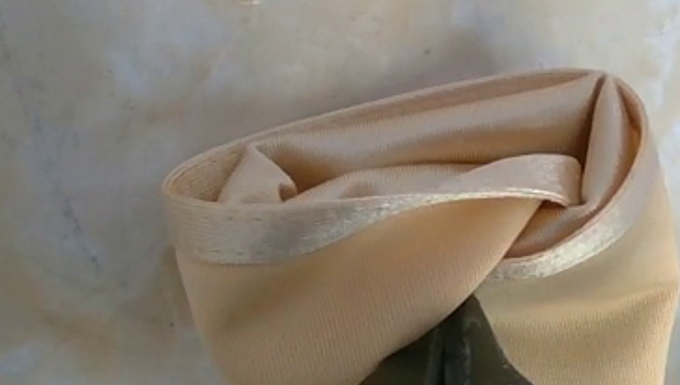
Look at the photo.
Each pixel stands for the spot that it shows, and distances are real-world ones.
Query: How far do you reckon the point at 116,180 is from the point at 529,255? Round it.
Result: 0.06 m.
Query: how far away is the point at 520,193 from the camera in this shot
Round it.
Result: 0.12 m.
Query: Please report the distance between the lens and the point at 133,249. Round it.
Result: 0.13 m.
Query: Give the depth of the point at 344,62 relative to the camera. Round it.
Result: 0.14 m.
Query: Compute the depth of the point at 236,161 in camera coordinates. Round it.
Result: 0.13 m.
